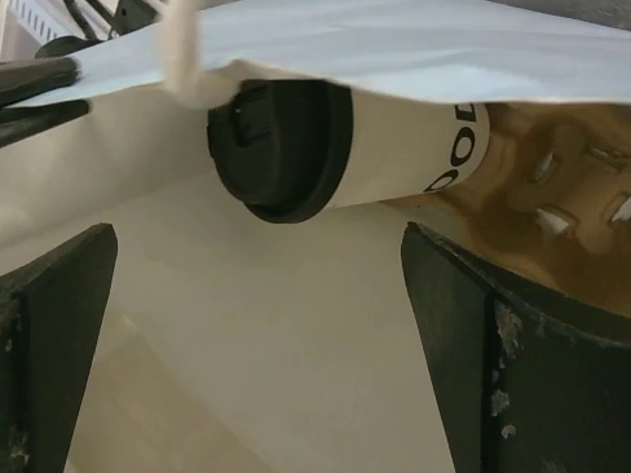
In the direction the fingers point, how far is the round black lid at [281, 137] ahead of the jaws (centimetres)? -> The round black lid at [281, 137]: 5.0 cm.
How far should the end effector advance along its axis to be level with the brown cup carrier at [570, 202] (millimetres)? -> 83 mm ahead.
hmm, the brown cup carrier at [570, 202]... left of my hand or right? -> Confirmed: right.
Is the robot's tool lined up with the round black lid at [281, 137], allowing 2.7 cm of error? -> Yep.
